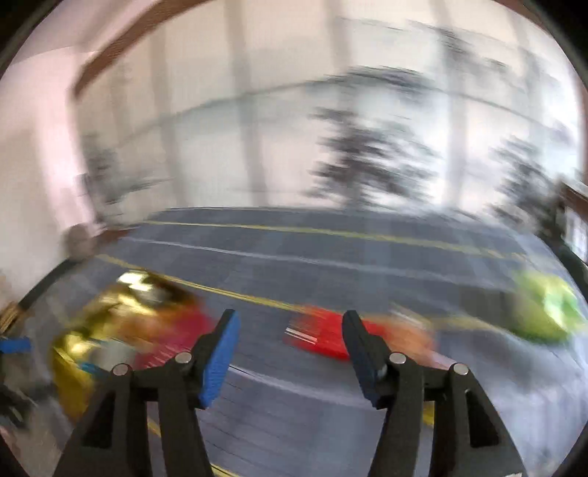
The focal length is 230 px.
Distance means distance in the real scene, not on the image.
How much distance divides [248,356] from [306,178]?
92.2 centimetres

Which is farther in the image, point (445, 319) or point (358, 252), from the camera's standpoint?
point (358, 252)

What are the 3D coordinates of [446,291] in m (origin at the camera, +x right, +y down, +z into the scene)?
(0.232, 0.056, 0.272)

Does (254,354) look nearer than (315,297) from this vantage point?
Yes

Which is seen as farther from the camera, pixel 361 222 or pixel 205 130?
pixel 205 130

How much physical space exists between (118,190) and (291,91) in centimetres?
156.9

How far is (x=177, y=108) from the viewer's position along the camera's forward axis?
948mm

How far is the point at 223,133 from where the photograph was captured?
1.00 meters

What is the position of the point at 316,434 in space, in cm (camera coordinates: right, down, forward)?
(2.4, 15.9, 15.0)

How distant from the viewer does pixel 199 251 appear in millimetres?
452

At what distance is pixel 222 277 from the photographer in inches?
14.43

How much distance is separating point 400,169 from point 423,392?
100.8cm

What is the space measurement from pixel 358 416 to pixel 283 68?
112.9 centimetres

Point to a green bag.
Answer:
[543,312]

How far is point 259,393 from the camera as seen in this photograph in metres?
0.19

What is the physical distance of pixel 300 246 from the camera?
429mm

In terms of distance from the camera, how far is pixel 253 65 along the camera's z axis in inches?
30.30

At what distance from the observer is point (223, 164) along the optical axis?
43.53 inches
